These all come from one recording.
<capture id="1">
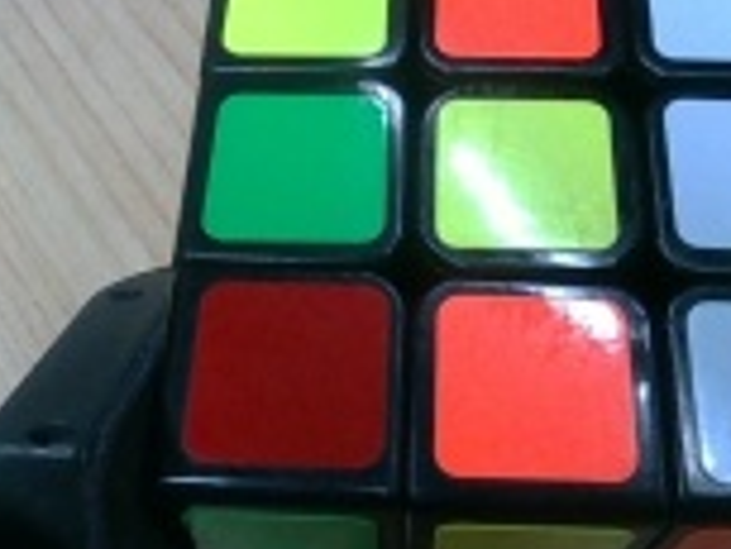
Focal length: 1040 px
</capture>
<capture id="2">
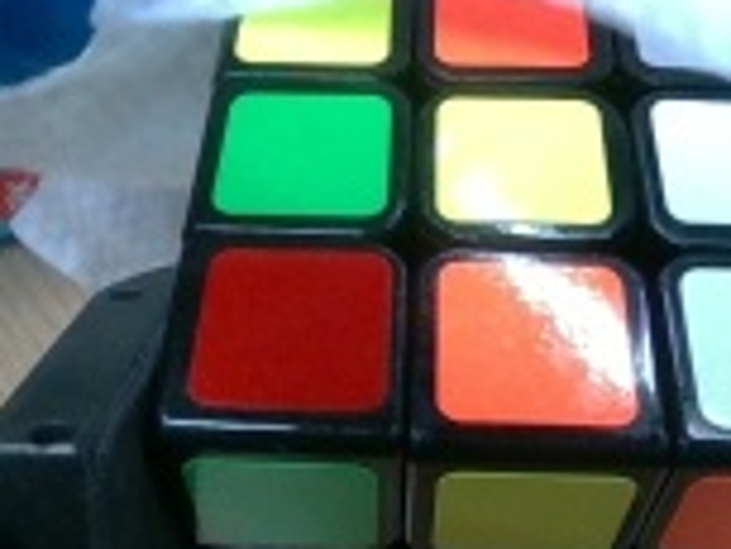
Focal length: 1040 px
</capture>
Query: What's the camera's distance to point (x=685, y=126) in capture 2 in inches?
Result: About 3.3 in.
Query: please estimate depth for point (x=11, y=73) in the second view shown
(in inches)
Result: About 8.8 in.
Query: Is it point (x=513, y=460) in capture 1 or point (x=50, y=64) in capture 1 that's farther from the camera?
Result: Point (x=50, y=64) in capture 1.
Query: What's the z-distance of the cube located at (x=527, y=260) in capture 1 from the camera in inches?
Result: About 2.8 in.
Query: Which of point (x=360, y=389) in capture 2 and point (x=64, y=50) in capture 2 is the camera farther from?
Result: Point (x=64, y=50) in capture 2.
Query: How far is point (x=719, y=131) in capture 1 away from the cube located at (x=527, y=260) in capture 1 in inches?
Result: About 0.7 in.
